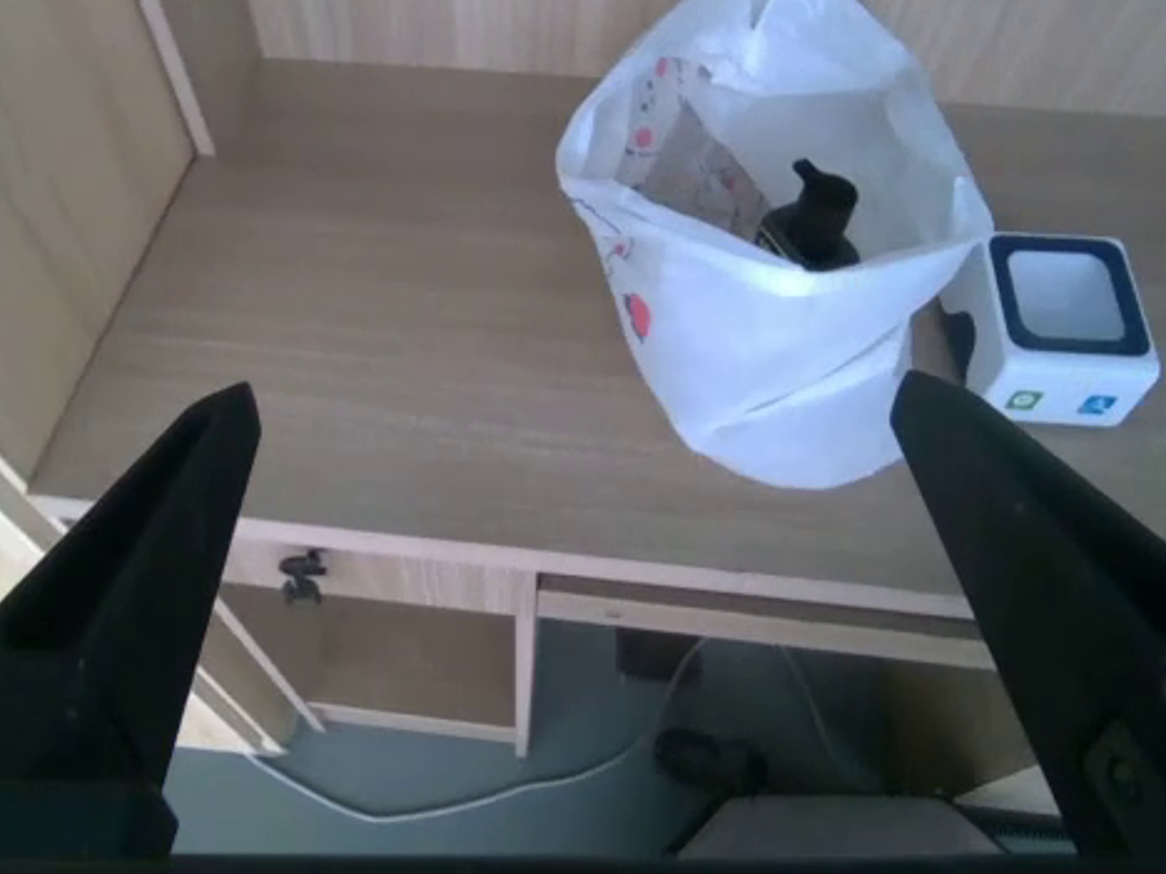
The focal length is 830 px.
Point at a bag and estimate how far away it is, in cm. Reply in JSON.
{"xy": [763, 80], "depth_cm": 60.9}
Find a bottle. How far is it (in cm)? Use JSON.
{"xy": [803, 227], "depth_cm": 47.2}
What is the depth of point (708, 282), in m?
0.415
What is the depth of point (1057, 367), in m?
0.491
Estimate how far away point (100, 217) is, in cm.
55.1
